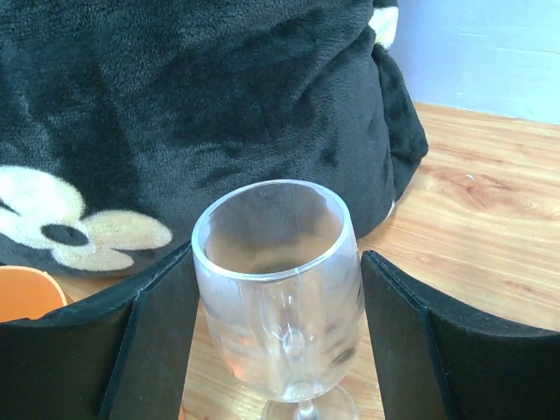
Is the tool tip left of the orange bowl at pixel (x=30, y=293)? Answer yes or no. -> no
